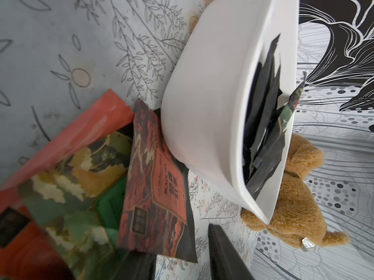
Q1. How far are the pincers' tips from the tan plush toy at (302, 193), in meters?
A1. 0.366 m

